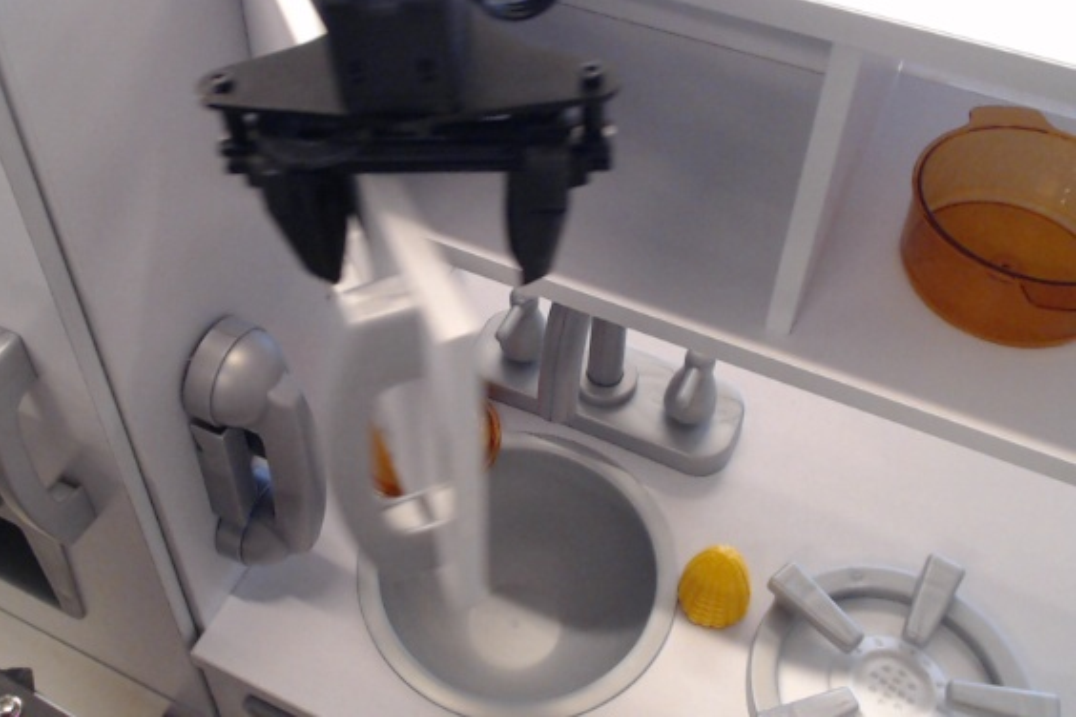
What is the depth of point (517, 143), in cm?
29.3
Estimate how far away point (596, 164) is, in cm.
29.6
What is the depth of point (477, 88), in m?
0.281
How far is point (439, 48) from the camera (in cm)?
26.0
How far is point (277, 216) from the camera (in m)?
0.306
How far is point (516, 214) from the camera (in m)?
0.299
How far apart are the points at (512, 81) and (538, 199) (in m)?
0.031
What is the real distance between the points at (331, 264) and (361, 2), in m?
0.100
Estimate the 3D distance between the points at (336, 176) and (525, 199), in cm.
6.1
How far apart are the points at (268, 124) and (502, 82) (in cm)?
6.1
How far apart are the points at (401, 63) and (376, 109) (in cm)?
1.6
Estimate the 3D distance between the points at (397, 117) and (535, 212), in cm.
4.5
